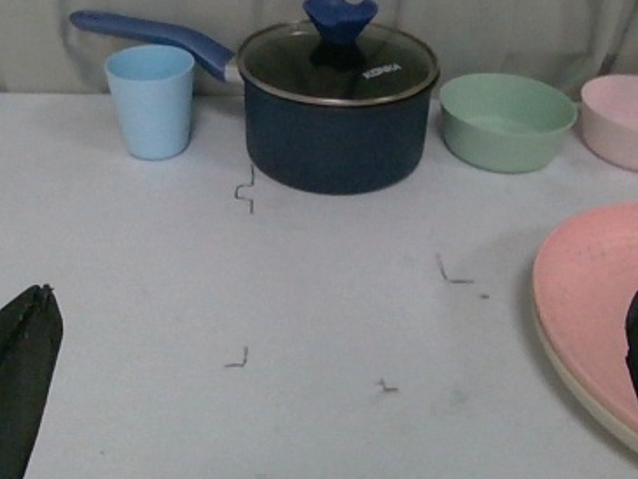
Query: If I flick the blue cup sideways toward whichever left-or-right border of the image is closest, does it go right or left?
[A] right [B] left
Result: B
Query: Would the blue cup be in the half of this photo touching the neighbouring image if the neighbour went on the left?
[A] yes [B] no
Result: A
